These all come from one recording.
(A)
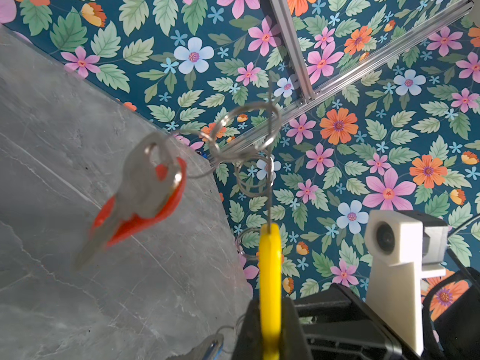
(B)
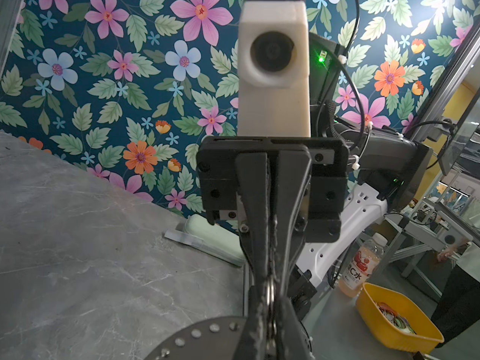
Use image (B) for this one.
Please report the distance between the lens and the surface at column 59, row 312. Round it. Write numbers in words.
thirty-eight centimetres
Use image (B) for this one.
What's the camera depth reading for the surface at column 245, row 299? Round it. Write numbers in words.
fifty-six centimetres
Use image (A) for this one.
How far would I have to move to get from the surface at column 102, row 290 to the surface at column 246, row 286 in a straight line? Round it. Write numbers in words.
forty-two centimetres
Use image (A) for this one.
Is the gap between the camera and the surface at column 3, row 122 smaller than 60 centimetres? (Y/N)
Y
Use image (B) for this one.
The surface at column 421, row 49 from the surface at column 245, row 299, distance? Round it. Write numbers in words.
seventy-four centimetres
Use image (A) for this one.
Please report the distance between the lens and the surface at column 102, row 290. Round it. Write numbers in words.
thirty-five centimetres
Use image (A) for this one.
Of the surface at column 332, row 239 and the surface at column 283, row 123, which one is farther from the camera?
the surface at column 283, row 123
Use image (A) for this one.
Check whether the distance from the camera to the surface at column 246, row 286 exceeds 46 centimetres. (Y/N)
Y
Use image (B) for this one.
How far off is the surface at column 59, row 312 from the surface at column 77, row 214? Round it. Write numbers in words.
twenty-one centimetres
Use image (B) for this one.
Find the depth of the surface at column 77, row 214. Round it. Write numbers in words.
fifty-four centimetres
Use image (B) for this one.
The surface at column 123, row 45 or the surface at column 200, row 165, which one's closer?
the surface at column 200, row 165
